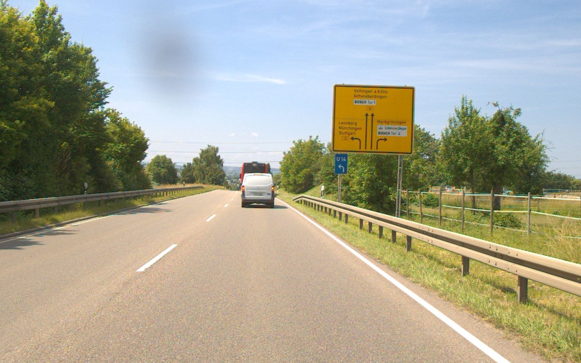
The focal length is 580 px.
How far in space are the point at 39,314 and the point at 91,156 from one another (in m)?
32.8

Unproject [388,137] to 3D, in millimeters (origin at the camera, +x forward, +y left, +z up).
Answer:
(26918, -4494, 1930)

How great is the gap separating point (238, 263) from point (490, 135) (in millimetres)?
21271

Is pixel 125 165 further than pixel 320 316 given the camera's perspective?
Yes

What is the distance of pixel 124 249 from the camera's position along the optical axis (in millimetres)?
12672

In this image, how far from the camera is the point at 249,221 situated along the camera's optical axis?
2129 cm

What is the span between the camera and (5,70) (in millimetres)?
21969

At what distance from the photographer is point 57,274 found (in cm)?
928

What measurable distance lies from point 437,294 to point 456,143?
23.6 metres

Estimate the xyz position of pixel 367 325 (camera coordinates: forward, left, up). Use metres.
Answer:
(6.31, -0.83, -1.48)

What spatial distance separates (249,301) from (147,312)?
4.17ft

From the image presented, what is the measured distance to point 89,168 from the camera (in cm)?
3398

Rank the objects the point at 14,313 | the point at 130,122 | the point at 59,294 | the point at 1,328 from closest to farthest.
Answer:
the point at 1,328 < the point at 14,313 < the point at 59,294 < the point at 130,122

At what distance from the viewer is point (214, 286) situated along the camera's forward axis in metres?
8.39

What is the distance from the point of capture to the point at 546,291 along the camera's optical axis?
841cm

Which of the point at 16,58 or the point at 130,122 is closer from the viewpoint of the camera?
the point at 16,58

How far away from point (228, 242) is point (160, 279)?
534 centimetres

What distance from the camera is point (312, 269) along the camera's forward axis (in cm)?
1020

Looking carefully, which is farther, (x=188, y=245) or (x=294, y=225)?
(x=294, y=225)

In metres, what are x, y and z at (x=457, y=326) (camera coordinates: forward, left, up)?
(6.27, -1.78, -1.48)

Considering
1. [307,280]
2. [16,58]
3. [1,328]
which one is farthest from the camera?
[16,58]

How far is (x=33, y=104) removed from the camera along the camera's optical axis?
22753 mm

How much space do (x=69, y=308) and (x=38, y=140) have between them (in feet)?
72.6
